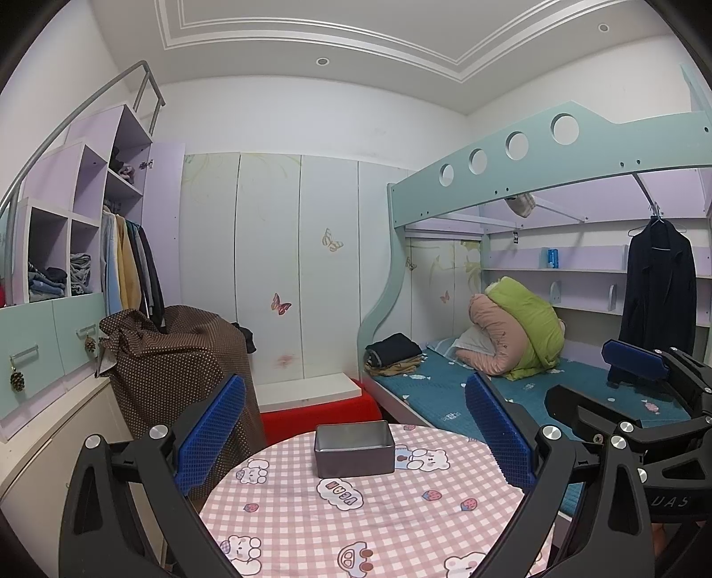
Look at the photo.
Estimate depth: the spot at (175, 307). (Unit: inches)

Approximately 50.7in.

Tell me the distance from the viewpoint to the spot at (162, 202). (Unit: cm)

Depth: 125.3cm.

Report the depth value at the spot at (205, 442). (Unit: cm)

About 7.6cm.

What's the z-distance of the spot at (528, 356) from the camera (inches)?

Around 53.4in.

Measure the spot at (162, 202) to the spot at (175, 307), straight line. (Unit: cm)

Looks like 63.7cm.

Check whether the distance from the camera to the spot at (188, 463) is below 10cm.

yep

